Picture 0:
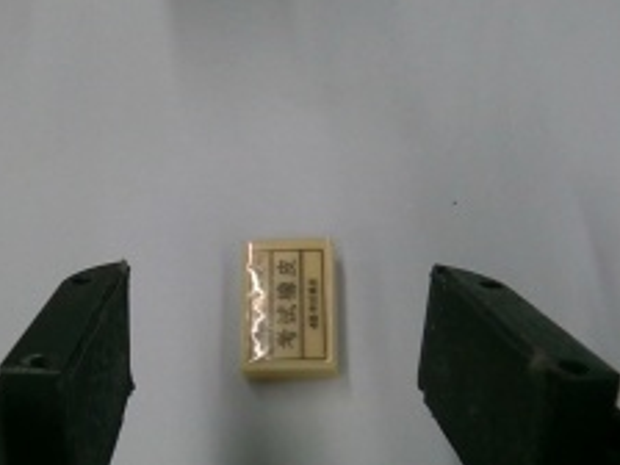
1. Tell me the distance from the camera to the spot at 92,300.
0.082 m
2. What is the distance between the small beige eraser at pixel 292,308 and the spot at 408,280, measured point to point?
0.034 m
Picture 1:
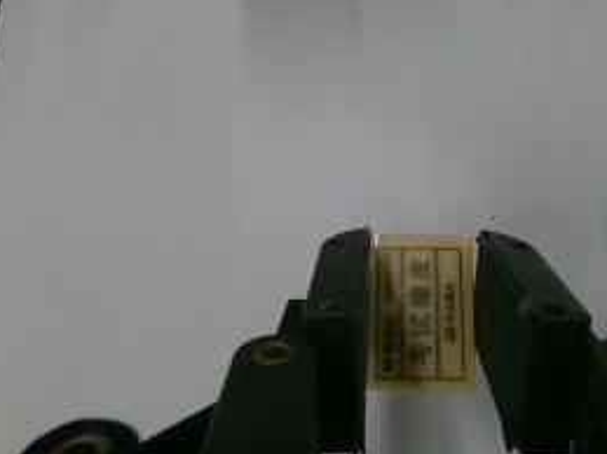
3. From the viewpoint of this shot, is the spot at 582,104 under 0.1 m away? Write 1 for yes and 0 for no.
0
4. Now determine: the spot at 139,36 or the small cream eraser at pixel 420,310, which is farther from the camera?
the spot at 139,36
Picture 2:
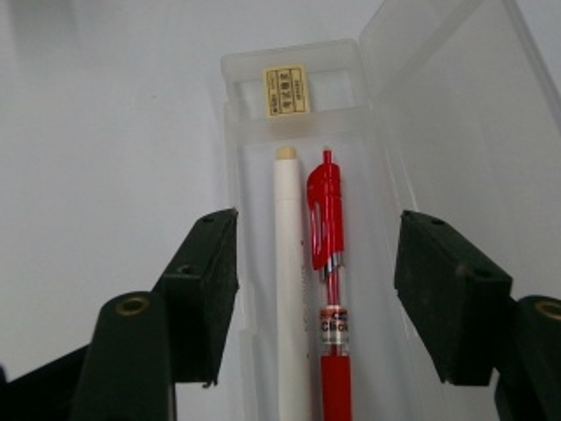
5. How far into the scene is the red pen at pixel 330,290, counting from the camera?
0.160 m
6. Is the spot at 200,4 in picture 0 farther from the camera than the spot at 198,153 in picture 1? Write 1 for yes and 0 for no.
1
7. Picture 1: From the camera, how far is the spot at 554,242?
0.135 m
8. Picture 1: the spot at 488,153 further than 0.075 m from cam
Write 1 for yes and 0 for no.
1
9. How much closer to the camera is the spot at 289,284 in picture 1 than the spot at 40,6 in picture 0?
0.053 m
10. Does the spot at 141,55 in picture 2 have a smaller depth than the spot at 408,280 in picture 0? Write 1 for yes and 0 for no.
0
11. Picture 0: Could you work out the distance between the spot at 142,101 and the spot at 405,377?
0.111 m
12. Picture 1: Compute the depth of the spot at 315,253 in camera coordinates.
0.147 m
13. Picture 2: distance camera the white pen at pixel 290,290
0.165 m
